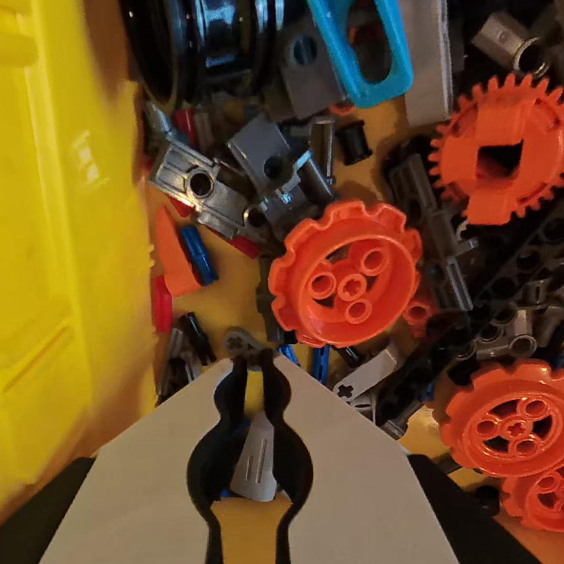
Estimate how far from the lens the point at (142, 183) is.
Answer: 13.7 cm.
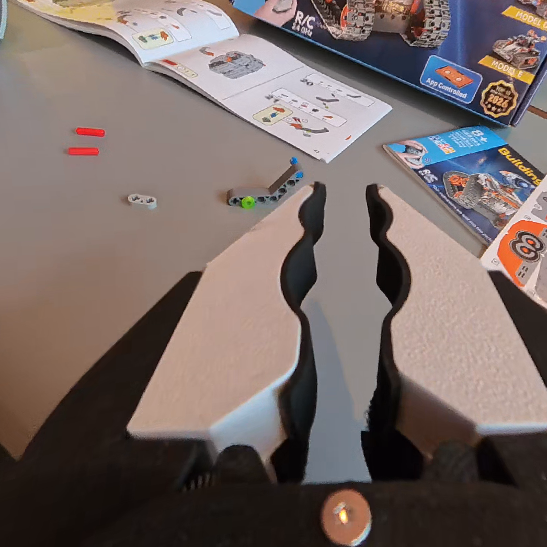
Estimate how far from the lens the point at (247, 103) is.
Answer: 34.3 cm.
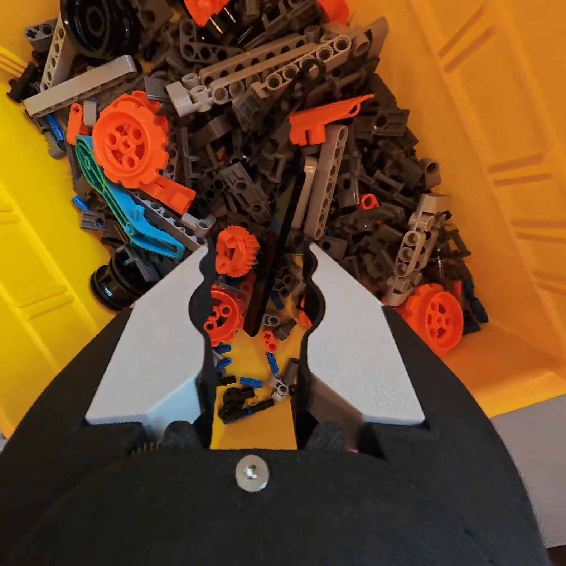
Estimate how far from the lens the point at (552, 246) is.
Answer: 11.0 cm.
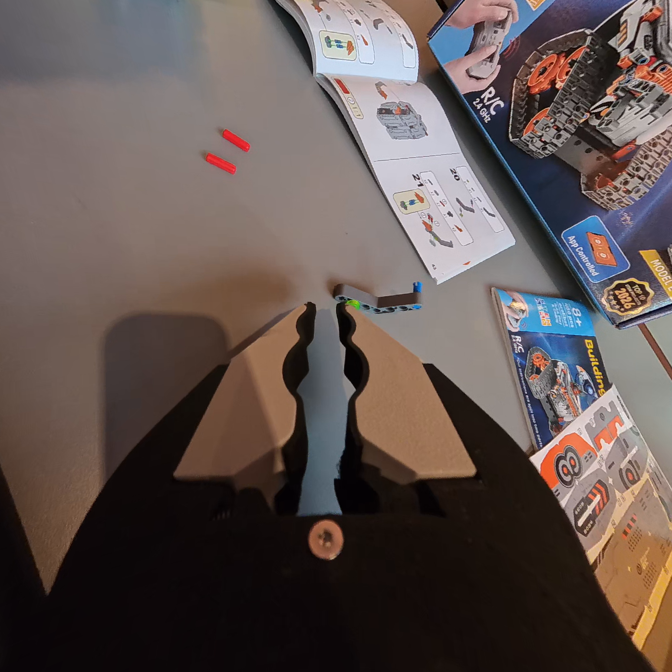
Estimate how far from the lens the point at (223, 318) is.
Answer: 14.5 cm.
